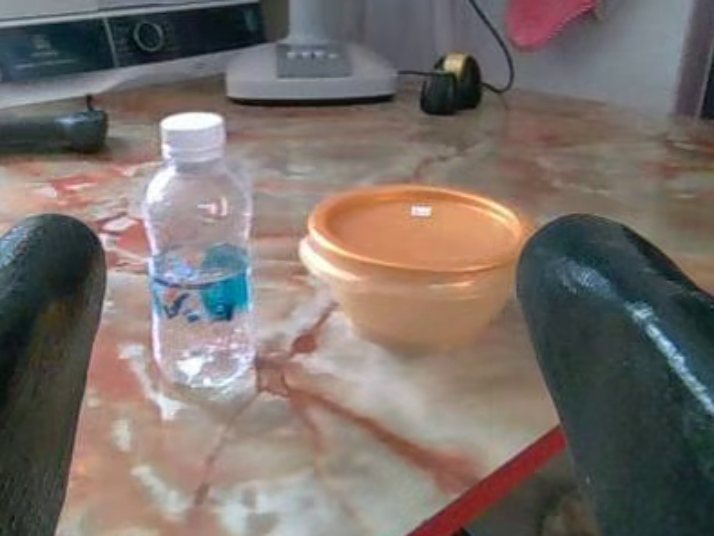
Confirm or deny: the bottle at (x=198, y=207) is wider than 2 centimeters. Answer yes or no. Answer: yes
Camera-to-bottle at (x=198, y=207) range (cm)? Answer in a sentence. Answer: In this image, the depth of the bottle at (x=198, y=207) is roughly 33.8 centimeters.
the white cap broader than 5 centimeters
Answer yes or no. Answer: no
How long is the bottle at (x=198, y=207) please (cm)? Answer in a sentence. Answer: The overall length of the bottle at (x=198, y=207) works out to 13.6 centimeters.
